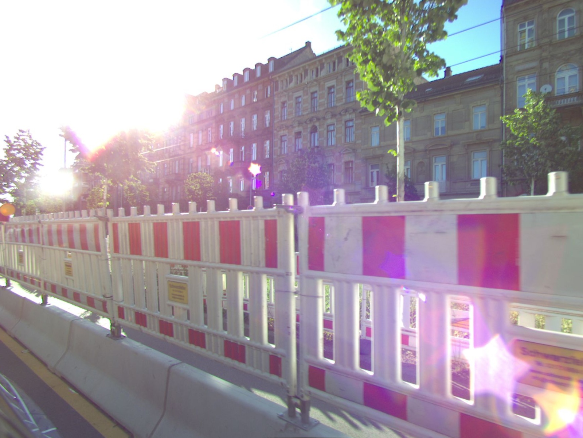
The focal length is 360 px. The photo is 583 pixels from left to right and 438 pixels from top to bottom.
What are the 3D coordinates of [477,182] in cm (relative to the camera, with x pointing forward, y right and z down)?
(2649, 1391, -264)

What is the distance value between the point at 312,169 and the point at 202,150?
38397 millimetres

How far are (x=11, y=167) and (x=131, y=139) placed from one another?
37.1 ft

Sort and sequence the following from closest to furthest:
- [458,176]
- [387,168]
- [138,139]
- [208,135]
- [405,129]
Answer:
[208,135] → [405,129] → [138,139] → [458,176] → [387,168]

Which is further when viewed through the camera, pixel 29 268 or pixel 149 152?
pixel 149 152

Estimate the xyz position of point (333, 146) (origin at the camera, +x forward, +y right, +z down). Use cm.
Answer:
(3588, 427, -697)

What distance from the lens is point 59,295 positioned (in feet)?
26.7

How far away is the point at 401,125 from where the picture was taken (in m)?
4.63

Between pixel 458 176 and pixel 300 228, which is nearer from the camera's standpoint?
pixel 458 176

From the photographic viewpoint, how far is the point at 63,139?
11.2 metres

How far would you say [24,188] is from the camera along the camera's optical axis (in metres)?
17.9

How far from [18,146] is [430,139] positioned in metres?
27.1

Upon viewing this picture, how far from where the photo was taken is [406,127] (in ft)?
15.5

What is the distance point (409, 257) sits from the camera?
13.8 metres

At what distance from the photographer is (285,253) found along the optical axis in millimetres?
17144

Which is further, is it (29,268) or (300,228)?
(300,228)

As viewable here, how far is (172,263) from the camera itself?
6.40 meters

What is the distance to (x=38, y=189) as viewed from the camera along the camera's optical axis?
61.3 feet

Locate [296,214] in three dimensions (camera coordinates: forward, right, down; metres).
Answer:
(32.83, 0.49, -0.36)

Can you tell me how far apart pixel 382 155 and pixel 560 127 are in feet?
68.2

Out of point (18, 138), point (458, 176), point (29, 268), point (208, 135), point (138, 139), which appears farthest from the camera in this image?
point (458, 176)

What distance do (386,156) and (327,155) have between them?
21.6 feet

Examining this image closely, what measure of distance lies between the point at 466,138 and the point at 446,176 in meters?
3.12
